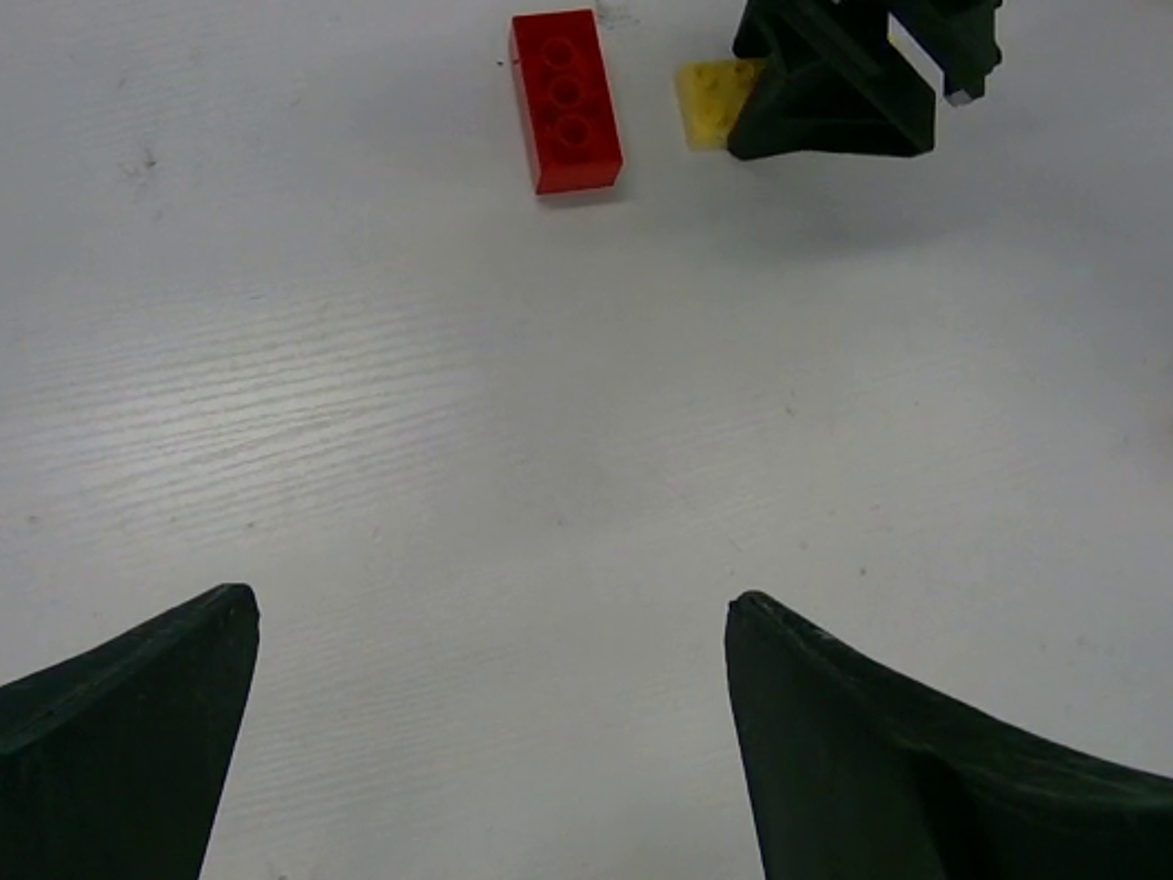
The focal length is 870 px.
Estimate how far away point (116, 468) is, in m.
0.310
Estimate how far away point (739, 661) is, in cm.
13.9
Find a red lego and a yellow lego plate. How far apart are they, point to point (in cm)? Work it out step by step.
Red lego: at (557, 60), depth ~ 32.7 cm
Yellow lego plate: at (715, 89), depth ~ 34.0 cm
Difference in the image plane ~ 6.3 cm
Depth difference = 34.0 - 32.7 = 1.3 cm
Distance = sqrt(difference in the image plane**2 + depth difference**2) = sqrt(6.3**2 + 1.3**2) = 6.4 cm
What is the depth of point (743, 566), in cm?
32.8
